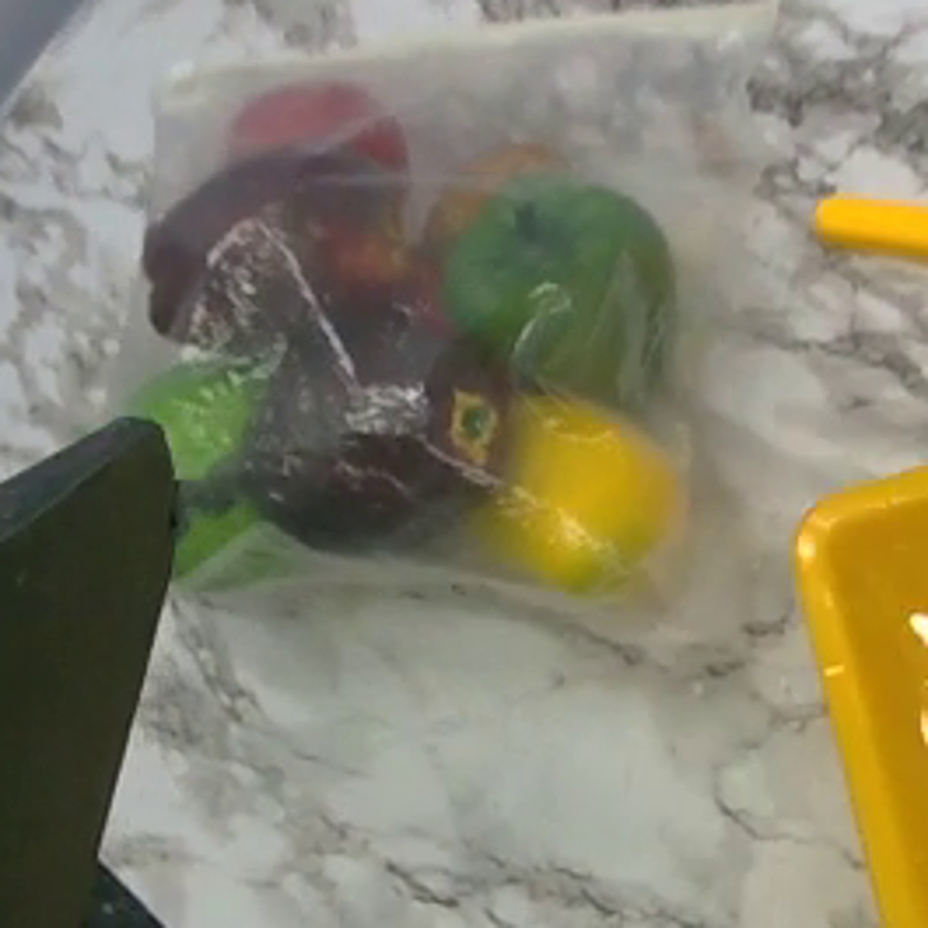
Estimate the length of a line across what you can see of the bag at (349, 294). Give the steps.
Actual size: about 20.9 cm
Endpoints: (141, 289), (722, 303)
Apparent size = sqrt((722 - 141)^2 + (303 - 289)^2) = 581 px
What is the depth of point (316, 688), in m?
0.510
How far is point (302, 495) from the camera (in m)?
0.408
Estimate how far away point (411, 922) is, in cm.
46.0
